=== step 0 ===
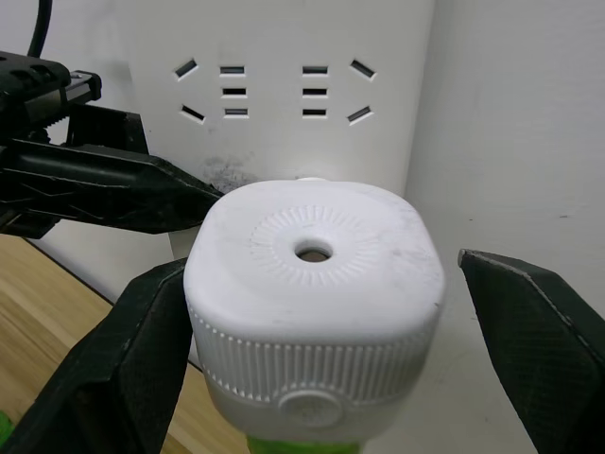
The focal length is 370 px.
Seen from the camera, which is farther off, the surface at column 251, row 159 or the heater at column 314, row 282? The more distant is the surface at column 251, row 159.
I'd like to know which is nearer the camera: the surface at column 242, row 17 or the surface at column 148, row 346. That's the surface at column 148, row 346.
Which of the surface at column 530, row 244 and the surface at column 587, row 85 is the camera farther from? The more distant is the surface at column 530, row 244.
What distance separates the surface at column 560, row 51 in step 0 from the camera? That's 11.4cm.
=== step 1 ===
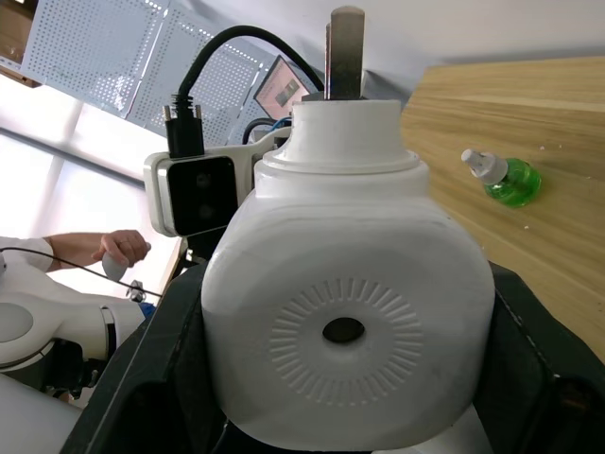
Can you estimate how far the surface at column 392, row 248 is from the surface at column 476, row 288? About 1.8cm apart.
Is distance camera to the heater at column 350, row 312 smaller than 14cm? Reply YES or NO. YES.
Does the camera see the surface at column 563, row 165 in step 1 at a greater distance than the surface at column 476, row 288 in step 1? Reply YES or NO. YES.
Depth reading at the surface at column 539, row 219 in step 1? That's 34.0cm.
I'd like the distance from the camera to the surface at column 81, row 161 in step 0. 11.6cm.
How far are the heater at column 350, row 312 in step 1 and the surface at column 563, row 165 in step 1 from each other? roughly 36.4cm
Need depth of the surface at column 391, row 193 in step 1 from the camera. Roughly 6.8cm.
